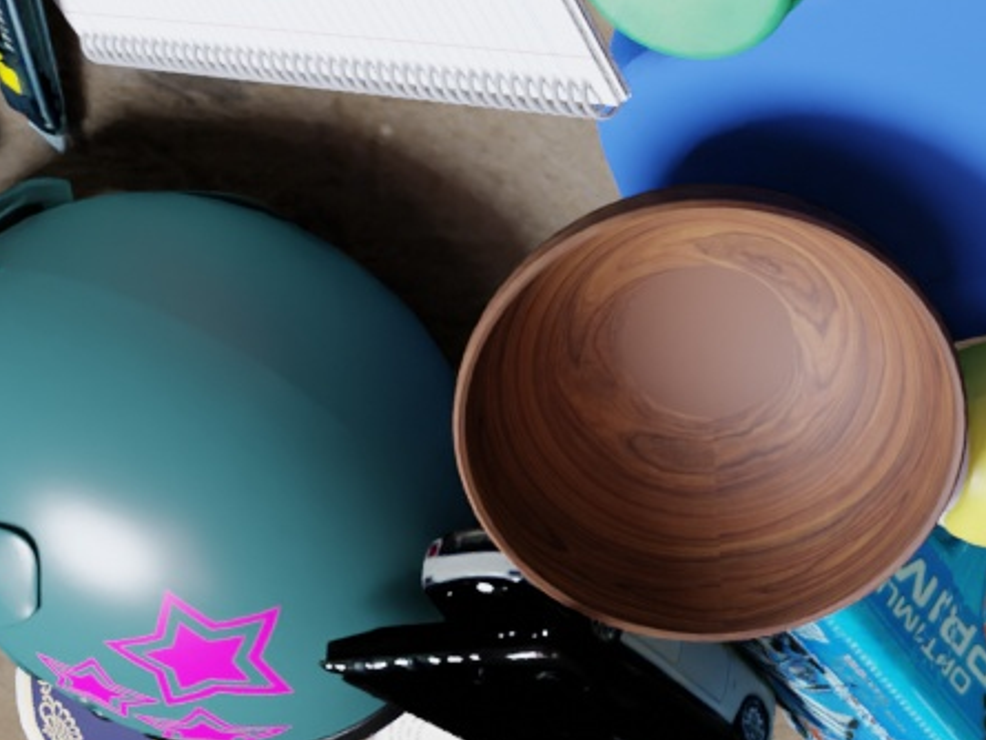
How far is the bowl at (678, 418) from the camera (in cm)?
61.0
